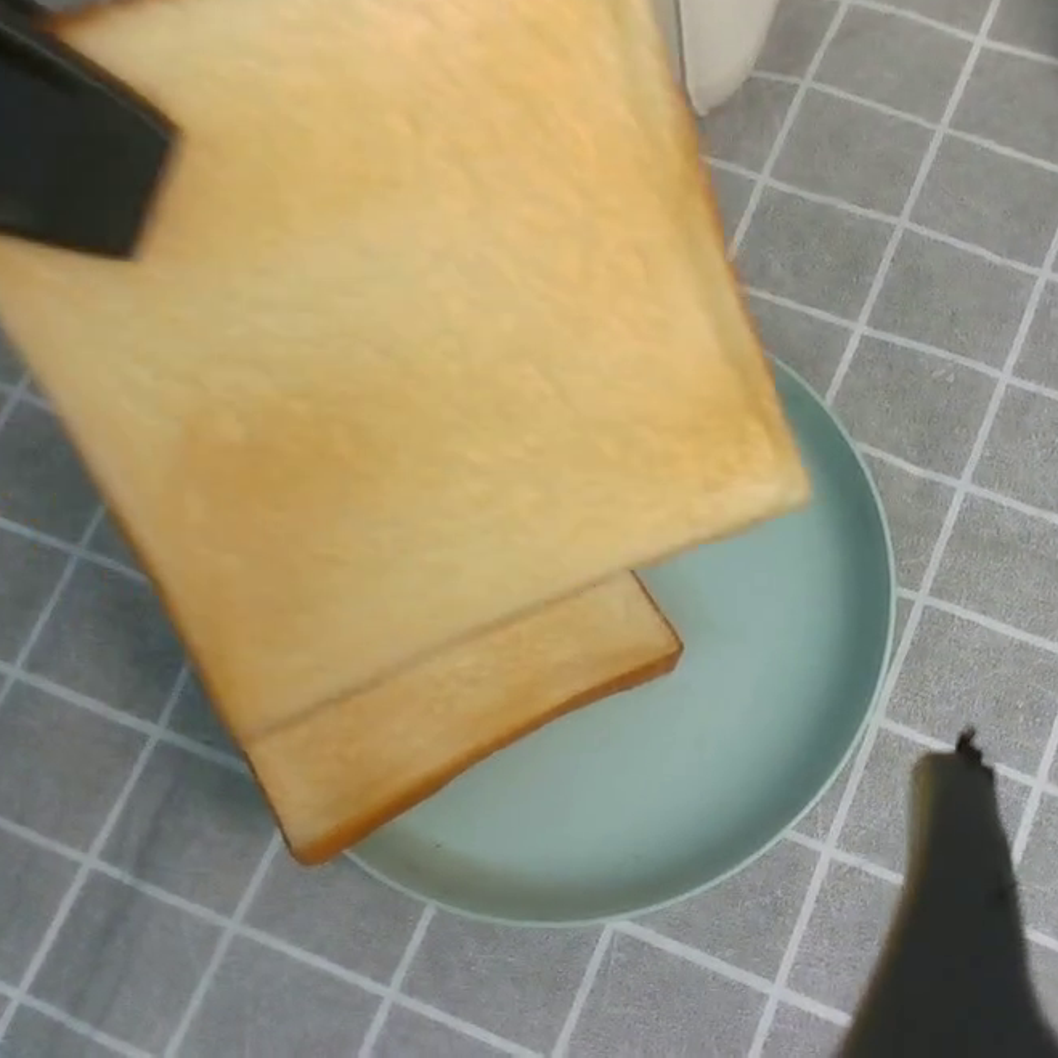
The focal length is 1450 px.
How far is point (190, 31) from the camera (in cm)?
22.4
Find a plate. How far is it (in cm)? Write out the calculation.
Location: (715, 705)
Endpoints: (502, 922), (877, 495)
Size in pixels = √((877 − 502)² + (922 − 495)²) = 568 px
True size ≈ 15.9 cm
Distance from the camera = focal length × true size / size in pixels = 1450 × 15.9 / 568 = 40.6 cm
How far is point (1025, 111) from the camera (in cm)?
49.2
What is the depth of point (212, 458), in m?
0.25
